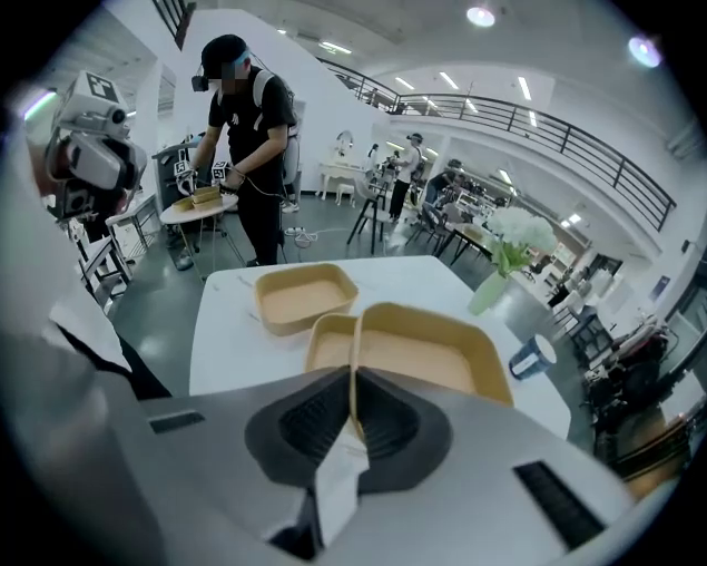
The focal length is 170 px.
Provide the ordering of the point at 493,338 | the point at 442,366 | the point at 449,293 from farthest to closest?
the point at 449,293 → the point at 493,338 → the point at 442,366

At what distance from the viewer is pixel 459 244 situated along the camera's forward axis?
273.5cm

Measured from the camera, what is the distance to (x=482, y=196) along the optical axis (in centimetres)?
320.8

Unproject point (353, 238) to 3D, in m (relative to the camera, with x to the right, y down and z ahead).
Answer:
(-0.001, -0.605, 2.262)

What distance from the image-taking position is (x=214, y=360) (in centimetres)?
18.7

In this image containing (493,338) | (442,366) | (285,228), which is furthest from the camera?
(285,228)

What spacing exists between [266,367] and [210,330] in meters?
0.115

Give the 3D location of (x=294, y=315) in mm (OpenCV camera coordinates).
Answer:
(-102, 57, 280)

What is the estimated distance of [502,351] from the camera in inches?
12.15

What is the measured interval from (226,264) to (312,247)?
926mm

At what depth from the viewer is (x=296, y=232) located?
81.19 inches

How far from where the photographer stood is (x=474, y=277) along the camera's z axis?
2334mm

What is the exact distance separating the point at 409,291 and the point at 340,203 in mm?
3422

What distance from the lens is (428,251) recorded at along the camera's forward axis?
8.403 feet

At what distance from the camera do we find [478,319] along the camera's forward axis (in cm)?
38.2

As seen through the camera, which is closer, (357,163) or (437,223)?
(437,223)

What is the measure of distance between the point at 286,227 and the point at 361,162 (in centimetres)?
262.8

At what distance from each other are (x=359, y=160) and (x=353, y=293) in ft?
13.619

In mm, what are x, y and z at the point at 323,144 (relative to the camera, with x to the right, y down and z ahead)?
(-645, -2939, 2944)

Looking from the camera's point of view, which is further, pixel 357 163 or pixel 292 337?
pixel 357 163

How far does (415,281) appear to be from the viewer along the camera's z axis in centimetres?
44.5

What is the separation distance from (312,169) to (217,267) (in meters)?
2.972

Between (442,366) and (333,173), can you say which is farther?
(333,173)
